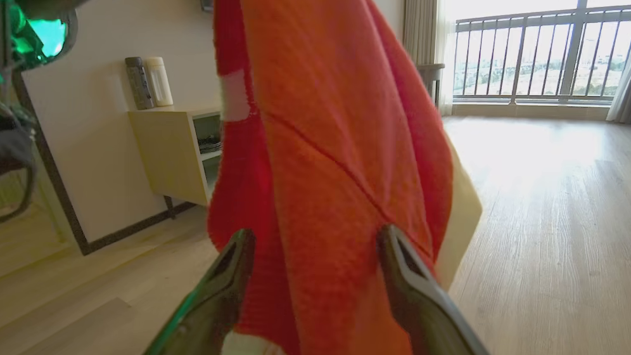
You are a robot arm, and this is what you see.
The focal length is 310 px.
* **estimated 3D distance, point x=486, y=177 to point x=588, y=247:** 0.7 metres
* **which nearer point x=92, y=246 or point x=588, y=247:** Point x=588, y=247
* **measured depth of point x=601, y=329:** 0.7 metres
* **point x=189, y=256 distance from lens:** 1.2 metres
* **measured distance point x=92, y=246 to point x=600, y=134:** 3.4 metres
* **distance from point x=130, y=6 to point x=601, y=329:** 1.9 metres
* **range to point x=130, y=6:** 1.3 metres
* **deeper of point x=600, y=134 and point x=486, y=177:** Point x=600, y=134
